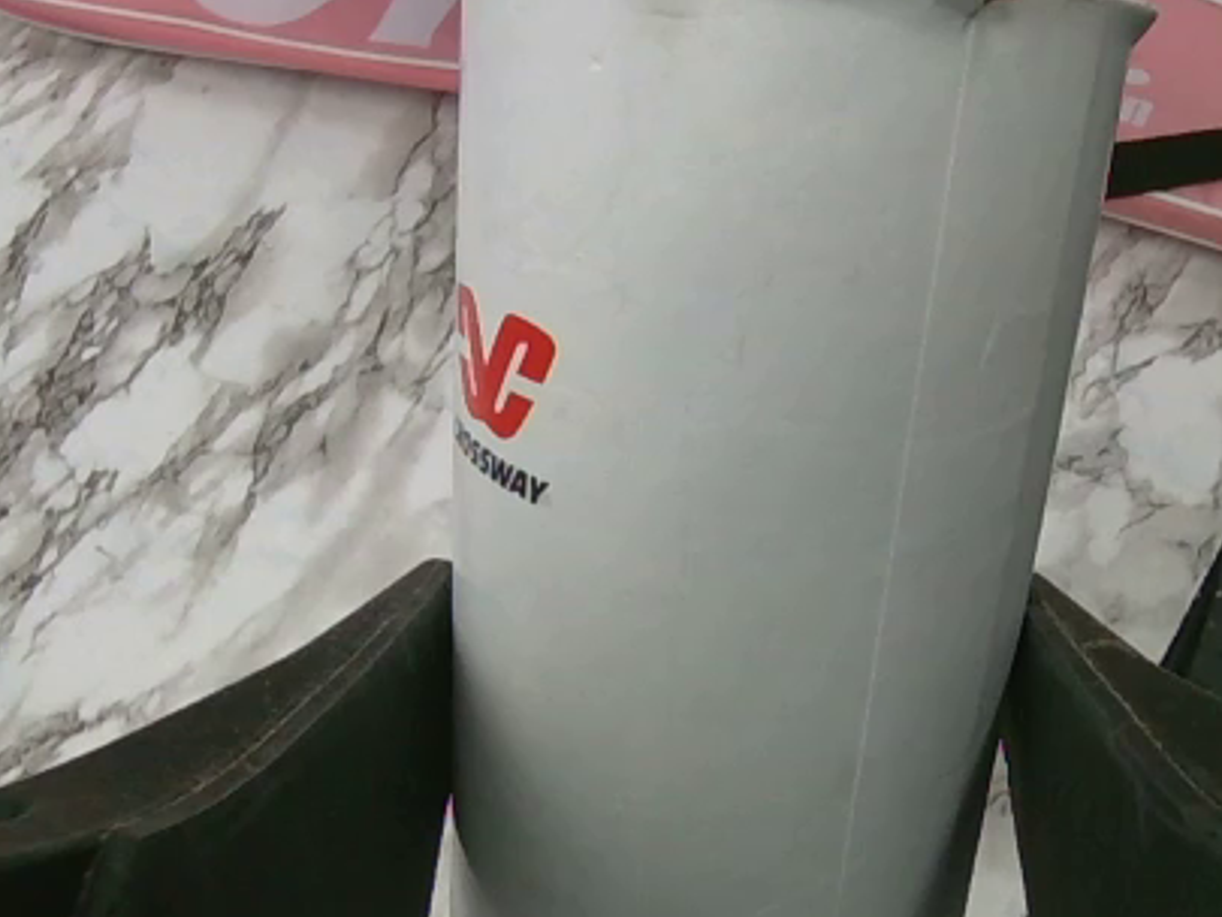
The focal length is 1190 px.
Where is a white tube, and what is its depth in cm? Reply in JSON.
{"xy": [776, 191], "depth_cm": 9.0}
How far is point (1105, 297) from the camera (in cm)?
42.0
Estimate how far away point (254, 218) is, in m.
0.476
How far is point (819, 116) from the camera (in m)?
0.088
